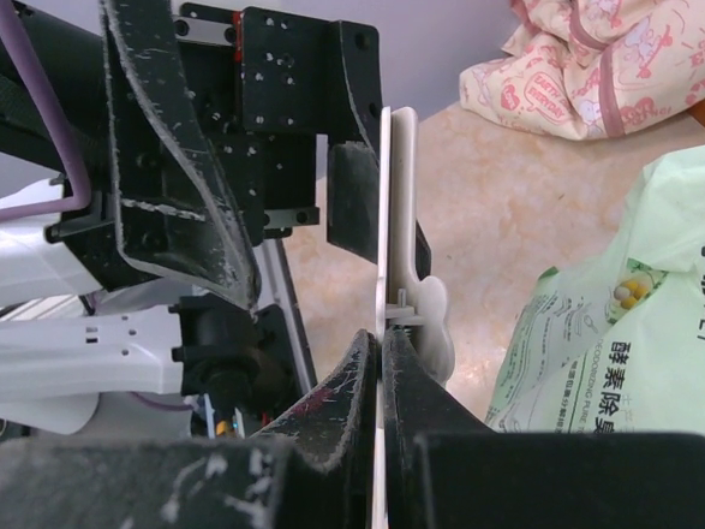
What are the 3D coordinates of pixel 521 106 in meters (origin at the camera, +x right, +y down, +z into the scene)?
(0.188, -0.175, 0.560)

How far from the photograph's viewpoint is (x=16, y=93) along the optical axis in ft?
0.82

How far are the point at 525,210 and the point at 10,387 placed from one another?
48.2cm

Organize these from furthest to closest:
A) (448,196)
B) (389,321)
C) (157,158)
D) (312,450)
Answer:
1. (448,196)
2. (157,158)
3. (389,321)
4. (312,450)

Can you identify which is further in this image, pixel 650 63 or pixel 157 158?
pixel 650 63

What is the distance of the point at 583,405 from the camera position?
257 millimetres

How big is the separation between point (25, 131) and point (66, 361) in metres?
0.21

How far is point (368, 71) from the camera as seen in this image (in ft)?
0.76

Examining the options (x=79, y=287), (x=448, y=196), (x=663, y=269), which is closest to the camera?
(x=663, y=269)

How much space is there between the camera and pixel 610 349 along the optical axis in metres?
0.26

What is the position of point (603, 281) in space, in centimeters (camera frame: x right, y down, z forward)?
(15.5, 1.1, 30.8)

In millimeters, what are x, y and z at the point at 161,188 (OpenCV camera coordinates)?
(-72, -29, 204)

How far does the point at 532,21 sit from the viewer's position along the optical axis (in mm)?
591

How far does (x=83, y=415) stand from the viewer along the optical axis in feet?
2.14

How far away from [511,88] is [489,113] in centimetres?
5.1

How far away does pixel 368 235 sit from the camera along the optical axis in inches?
8.56

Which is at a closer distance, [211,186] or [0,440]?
[211,186]

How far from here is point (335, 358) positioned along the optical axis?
559 mm

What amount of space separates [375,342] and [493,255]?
1.397 ft

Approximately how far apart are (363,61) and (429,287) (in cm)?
12.0

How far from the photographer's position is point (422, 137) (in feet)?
2.18

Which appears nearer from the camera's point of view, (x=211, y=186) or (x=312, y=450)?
(x=312, y=450)

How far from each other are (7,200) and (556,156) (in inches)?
19.52
